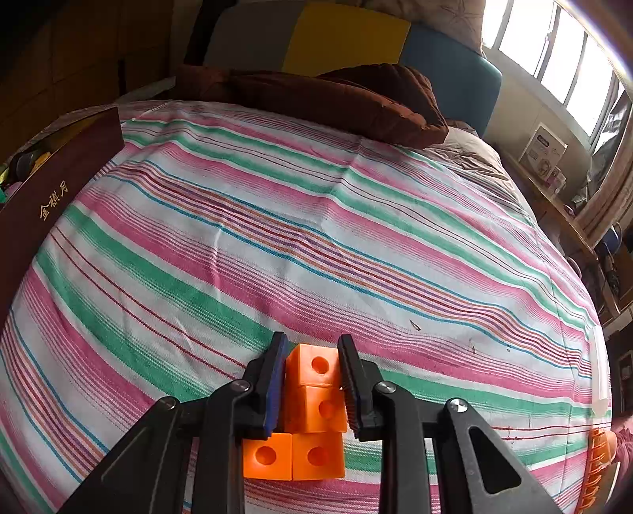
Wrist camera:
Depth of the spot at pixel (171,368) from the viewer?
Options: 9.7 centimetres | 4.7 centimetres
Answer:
9.7 centimetres
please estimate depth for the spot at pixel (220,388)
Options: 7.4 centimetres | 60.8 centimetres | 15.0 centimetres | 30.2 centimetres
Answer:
7.4 centimetres
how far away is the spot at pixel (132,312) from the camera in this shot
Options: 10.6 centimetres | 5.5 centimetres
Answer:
10.6 centimetres
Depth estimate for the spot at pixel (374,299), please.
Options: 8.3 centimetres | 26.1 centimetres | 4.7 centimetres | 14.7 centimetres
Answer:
14.7 centimetres
